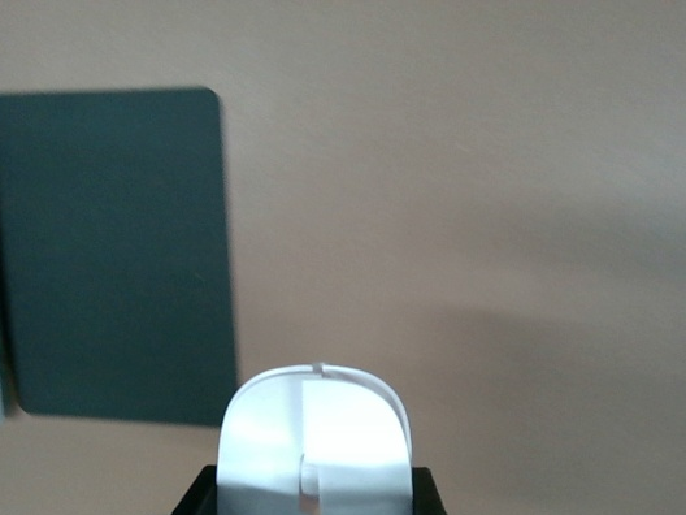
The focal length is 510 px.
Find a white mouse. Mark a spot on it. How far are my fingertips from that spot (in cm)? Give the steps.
Where the fingertips would meet: at (315, 508), depth: about 16.4 cm
White mouse: at (315, 445), depth: about 13.1 cm
Forward = object depth - fingertip depth = 13.1 - 16.4 = -3.3 cm
Right of the fingertips: about 0.2 cm
Down from the fingertips: about -2.9 cm
Total distance = sqrt(forward^2 + right^2 + down^2) = sqrt((-3.3)^2 + 0.2^2 + (-2.9)^2) = 4.4 cm
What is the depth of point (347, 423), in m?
0.13
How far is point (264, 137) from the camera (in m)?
0.28
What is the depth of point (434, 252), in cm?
28.4
